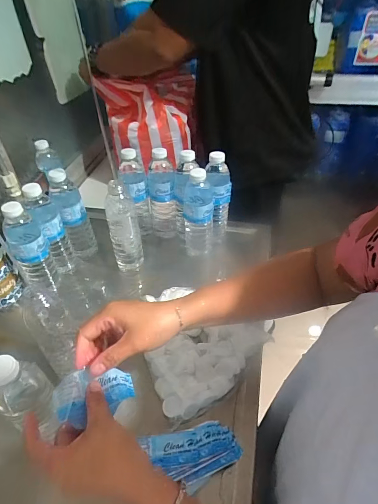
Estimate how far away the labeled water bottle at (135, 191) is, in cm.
71.2
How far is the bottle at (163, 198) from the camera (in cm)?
71.7
